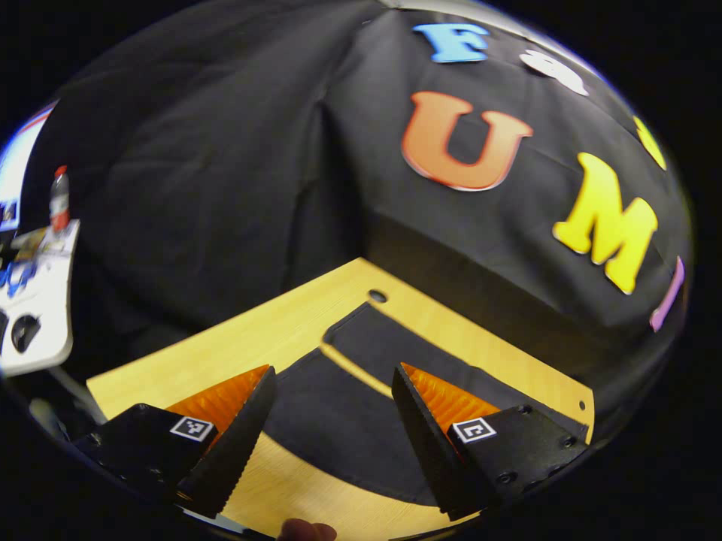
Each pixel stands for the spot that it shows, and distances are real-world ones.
The spot at x=448, y=394 lies at a distance from the spot at x=202, y=350 of about 299 mm.
The spot at x=366, y=292 lies at a distance from the spot at x=320, y=444 of about 376 mm.
The spot at x=275, y=330 lies at a distance from the spot at x=220, y=131 of about 623 mm.
In terms of distance to the camera, between the spot at x=448, y=394 and the spot at x=366, y=292 the larger belongs to the spot at x=366, y=292.
